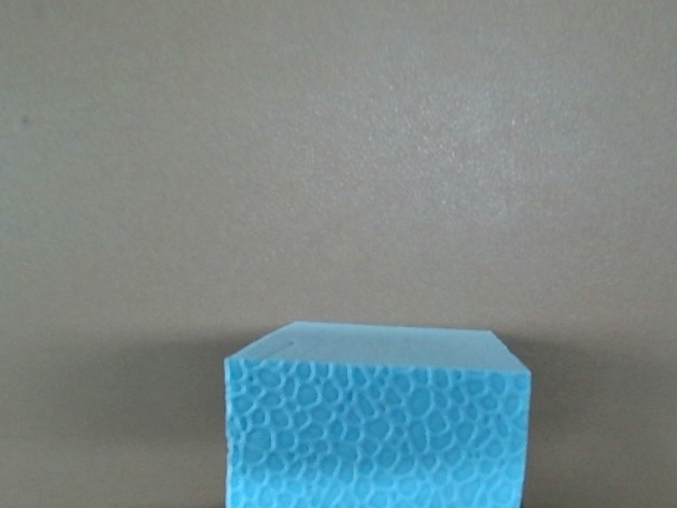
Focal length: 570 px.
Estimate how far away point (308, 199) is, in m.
0.164
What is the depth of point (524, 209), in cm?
16.5
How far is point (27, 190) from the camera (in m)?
0.163
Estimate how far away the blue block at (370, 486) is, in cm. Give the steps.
Real span: about 6.1 cm
Edge pixels: (226, 483), (522, 491)
Span in the image = sqrt((522 - 226)^2 + (491 - 483)^2) = 296 px
Distance = focal length * real span / span in the image = 570 * 6.1 / 296 = 11.7 cm
